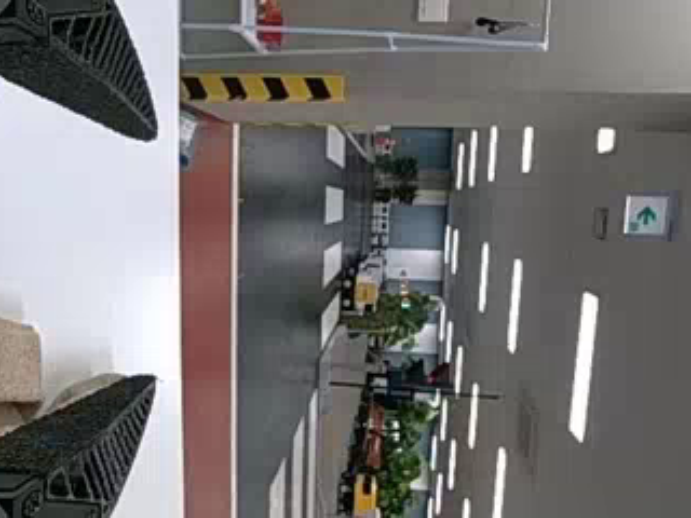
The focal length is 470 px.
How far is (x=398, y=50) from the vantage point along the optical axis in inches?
76.38

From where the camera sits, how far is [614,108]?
2.130 m

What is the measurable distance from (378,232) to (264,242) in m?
9.316

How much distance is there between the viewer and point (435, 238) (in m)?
12.869

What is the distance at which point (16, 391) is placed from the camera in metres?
0.284

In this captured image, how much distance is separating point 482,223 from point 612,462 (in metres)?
6.223

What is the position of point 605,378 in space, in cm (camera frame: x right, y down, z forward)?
(200.9, 92.6, 360.9)

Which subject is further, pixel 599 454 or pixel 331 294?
pixel 331 294

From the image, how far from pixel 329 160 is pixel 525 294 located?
3290 mm

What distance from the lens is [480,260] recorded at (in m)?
9.329

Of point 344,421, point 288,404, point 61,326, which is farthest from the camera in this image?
point 344,421

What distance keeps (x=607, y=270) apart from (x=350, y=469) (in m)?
8.674

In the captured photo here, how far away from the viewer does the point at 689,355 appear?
2.598m

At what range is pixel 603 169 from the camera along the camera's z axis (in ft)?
12.498

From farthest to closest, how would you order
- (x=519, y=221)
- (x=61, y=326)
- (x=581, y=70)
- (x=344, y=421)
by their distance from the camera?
(x=344, y=421)
(x=519, y=221)
(x=581, y=70)
(x=61, y=326)

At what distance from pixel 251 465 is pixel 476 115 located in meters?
3.116

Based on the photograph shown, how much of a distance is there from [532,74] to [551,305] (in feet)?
11.712

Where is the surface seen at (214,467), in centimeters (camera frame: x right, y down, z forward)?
(-84.4, 134.5, 300.1)

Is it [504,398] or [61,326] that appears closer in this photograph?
[61,326]

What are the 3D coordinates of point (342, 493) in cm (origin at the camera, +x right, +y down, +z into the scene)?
(-6.5, 445.4, 886.7)

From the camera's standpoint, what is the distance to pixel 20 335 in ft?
0.960

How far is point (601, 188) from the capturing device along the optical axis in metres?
3.855

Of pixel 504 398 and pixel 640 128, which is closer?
pixel 640 128
